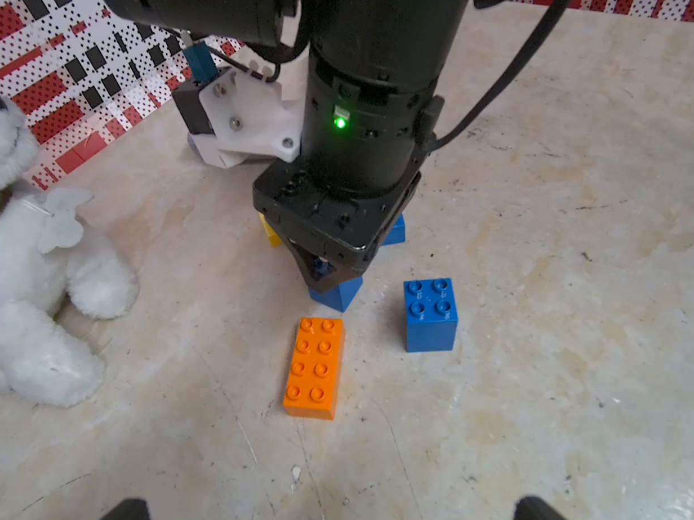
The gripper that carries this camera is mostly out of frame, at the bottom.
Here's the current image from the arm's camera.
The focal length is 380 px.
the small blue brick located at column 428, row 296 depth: 25 centimetres
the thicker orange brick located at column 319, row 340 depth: 27 centimetres
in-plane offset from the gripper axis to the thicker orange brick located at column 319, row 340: left: 1 centimetre and down: 6 centimetres
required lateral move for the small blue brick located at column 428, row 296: right
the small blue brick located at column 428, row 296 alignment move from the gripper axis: right: 7 centimetres; down: 2 centimetres
